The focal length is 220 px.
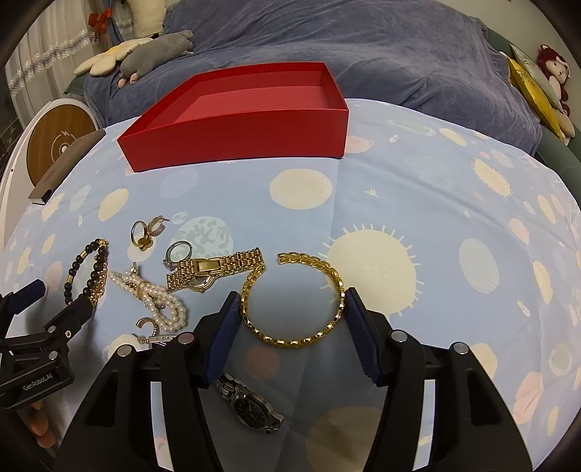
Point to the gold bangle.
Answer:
[291,301]

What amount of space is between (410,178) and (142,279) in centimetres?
23.1

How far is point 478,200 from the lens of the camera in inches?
6.48

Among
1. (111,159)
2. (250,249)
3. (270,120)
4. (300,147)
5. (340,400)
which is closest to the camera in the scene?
(340,400)

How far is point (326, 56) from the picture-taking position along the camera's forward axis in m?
0.562

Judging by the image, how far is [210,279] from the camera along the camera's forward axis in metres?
0.133

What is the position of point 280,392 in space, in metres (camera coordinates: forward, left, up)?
(0.094, 0.005, -0.080)

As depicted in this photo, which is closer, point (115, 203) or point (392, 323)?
point (392, 323)

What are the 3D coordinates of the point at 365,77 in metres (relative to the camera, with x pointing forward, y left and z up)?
(0.557, -0.239, 0.508)

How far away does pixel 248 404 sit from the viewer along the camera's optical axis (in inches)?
3.24

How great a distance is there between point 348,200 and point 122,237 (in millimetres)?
194

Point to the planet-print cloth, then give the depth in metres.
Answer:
(418, 203), 0.164 metres

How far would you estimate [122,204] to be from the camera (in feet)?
0.594

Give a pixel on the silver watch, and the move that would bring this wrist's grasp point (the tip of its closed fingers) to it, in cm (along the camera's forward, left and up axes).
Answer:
(254,403), offset (-4.8, 1.8, -4.1)

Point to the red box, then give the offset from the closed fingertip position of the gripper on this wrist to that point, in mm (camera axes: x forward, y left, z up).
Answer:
(236, 134), offset (52, 49, 127)

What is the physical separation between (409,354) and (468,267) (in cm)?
11.3

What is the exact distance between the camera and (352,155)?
0.201 metres

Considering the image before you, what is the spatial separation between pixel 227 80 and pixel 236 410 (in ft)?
1.463

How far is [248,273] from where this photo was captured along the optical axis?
5.37 inches

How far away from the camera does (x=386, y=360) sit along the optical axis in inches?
2.61

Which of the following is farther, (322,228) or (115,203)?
(115,203)
